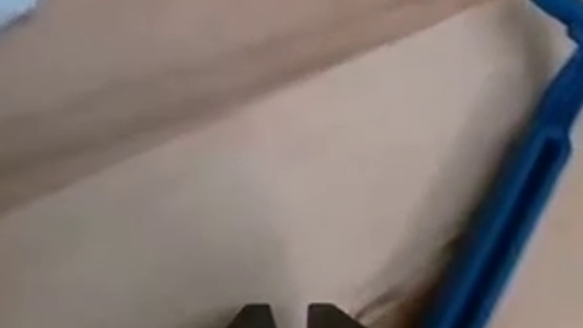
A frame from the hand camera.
Is the gap between the camera and point (506, 223) smaller than 2 in? -> No.
how far away is point (207, 55) from the camera in this shot
Give it in inches. Leave out the unit. -> 4.4
Tell me how far into the scene point (169, 234) sits, measured from the camera. Give it in inches. Leave out the unit. -> 4.1
